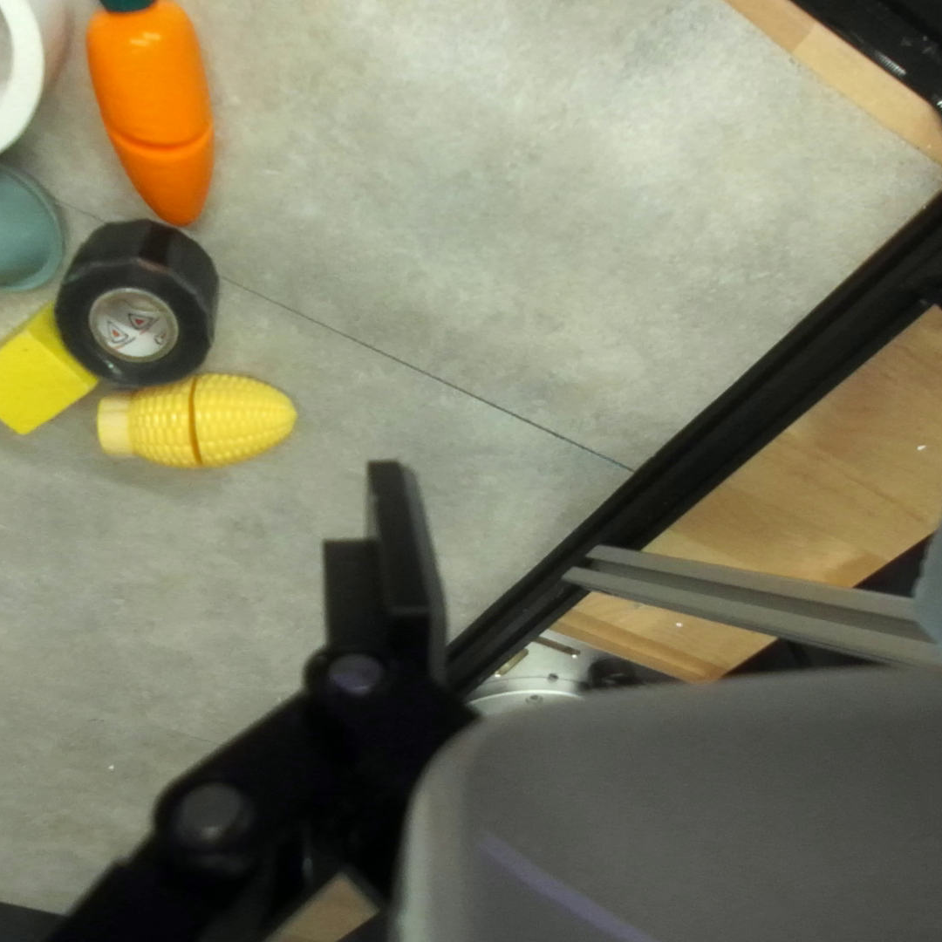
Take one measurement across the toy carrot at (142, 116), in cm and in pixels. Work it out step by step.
Physical size ≈ 3.3 cm
Edges: (104, 125), (210, 101)
Size in the image = √((210 − 104)² + (125 − 101)²) = 109 px
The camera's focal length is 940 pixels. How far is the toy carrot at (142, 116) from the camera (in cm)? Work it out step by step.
Depth = focal length × physical size / size in the image = 940 × 3.3 / 109 = 28.5 cm
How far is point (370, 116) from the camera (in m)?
0.311
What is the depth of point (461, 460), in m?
0.416
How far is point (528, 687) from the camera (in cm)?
53.5
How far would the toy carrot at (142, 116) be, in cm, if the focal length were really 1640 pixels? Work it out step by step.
Depth = focal length × physical size / size in the image = 1640 × 3.3 / 109 = 49.7 cm
